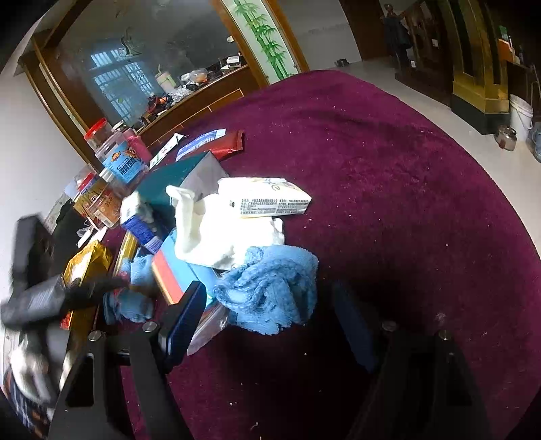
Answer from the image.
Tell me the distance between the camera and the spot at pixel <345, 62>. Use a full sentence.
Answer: The estimated depth of the spot at pixel <345, 62> from the camera is 2.90 m.
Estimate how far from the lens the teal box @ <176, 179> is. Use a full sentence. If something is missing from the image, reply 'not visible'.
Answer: The camera sees the teal box @ <176, 179> at a depth of 0.21 m.
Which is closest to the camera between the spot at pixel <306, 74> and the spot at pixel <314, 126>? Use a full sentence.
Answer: Weighing the spot at pixel <306, 74> against the spot at pixel <314, 126> for camera distance, the nearer is the spot at pixel <314, 126>.
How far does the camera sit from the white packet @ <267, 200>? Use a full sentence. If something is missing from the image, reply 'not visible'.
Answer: Along the camera's viewing axis, the white packet @ <267, 200> is 0.15 m out.
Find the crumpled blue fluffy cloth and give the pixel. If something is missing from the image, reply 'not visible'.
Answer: <271, 291>
